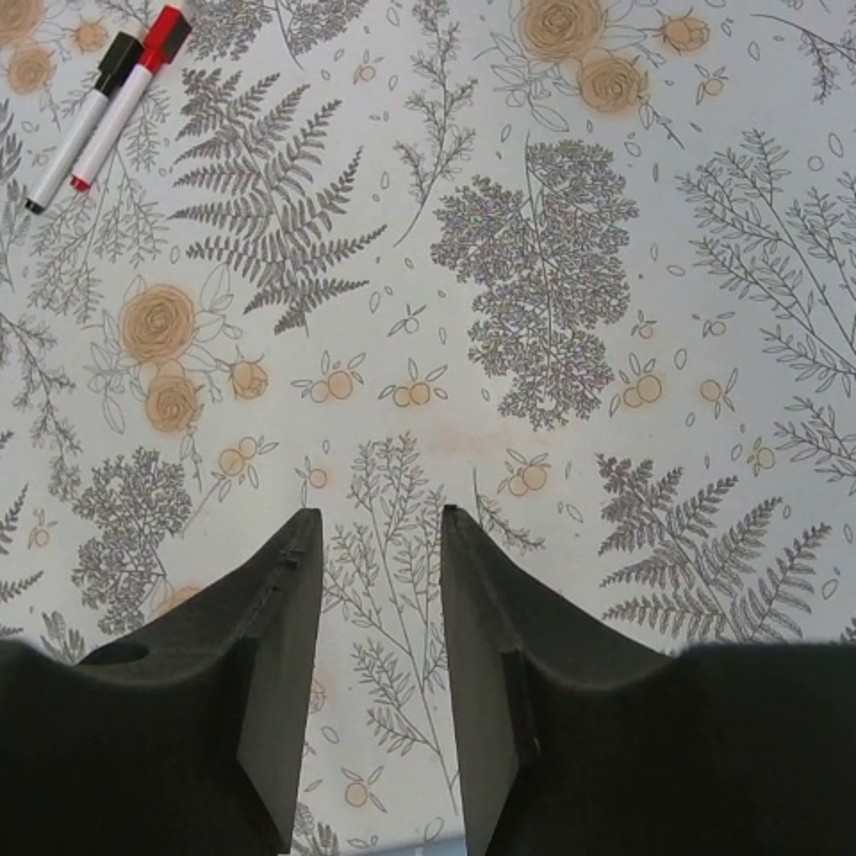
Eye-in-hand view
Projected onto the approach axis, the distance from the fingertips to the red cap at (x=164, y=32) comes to 30cm.
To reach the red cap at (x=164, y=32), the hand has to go left.
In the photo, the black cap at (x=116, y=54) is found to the left of the gripper.
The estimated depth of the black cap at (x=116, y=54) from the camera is 36cm.
